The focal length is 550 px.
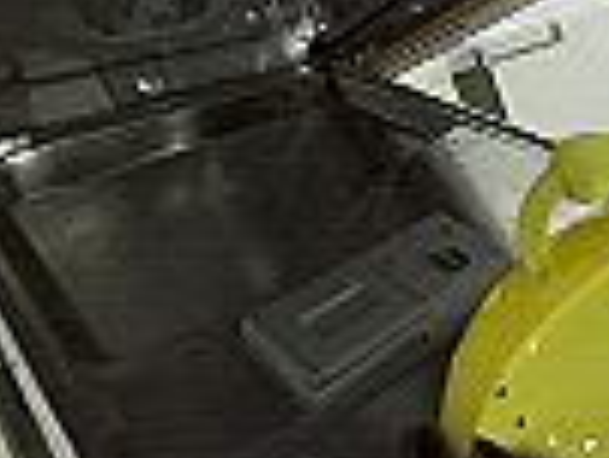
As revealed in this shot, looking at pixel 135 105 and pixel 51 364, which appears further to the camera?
pixel 135 105

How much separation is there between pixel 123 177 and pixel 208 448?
0.37m

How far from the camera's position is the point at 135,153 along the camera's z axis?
2.099 ft

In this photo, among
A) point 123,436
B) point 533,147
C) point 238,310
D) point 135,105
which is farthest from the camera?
point 135,105

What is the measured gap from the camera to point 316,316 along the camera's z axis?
36.8 cm

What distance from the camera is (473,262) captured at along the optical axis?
0.39 m

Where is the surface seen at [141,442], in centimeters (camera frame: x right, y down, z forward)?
(-9.2, 12.2, 32.2)

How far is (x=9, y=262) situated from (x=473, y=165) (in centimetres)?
44.2

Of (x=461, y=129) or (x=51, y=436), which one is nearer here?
(x=51, y=436)

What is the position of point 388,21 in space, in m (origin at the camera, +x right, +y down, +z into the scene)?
(0.112, -0.276, 0.711)

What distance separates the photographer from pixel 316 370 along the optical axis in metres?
0.33

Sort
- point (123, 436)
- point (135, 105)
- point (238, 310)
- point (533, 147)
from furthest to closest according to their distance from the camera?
point (135, 105)
point (533, 147)
point (238, 310)
point (123, 436)

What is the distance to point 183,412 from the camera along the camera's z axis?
336 millimetres

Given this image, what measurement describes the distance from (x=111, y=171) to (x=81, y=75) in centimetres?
15.1

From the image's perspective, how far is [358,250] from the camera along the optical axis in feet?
1.51

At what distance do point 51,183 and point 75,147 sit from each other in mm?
52

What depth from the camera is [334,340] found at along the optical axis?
351mm

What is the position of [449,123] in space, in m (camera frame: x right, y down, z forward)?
(0.173, -0.126, 0.640)

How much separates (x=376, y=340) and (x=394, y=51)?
19.64 inches

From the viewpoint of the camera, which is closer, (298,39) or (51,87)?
(51,87)

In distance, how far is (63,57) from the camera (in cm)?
67.2

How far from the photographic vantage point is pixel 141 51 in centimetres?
71.9

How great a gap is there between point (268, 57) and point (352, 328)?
22.21 inches
